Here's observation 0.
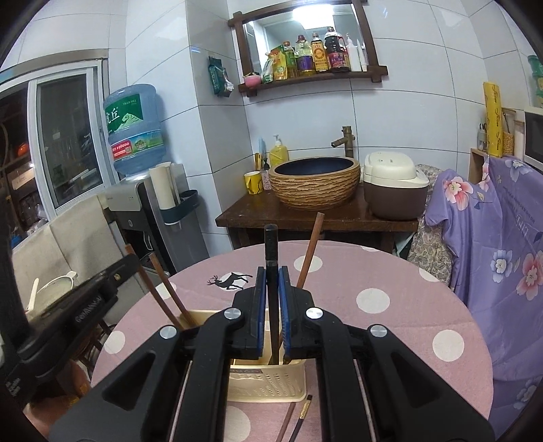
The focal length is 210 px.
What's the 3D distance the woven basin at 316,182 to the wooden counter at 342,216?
151 mm
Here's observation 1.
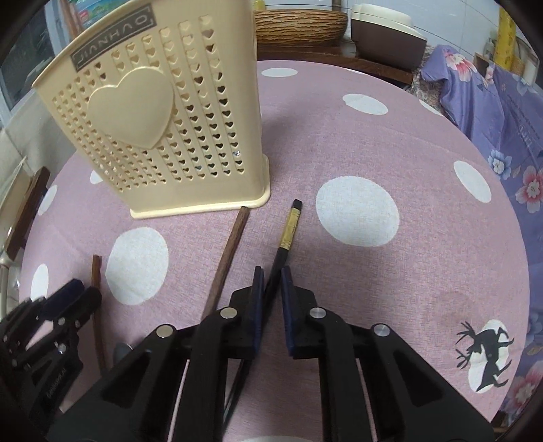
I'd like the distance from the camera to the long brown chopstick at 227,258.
136 mm
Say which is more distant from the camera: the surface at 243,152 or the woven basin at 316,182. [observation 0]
the surface at 243,152
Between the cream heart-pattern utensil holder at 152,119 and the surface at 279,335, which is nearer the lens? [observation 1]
the cream heart-pattern utensil holder at 152,119
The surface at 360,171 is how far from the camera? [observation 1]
176 mm
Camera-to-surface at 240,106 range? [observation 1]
91 mm
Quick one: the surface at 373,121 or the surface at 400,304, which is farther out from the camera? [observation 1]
the surface at 373,121
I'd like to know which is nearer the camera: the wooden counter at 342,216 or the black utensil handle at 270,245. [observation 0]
the black utensil handle
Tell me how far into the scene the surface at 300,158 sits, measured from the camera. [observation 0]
1093 mm
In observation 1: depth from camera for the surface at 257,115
102 mm
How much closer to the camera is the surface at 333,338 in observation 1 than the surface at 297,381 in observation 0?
107 mm
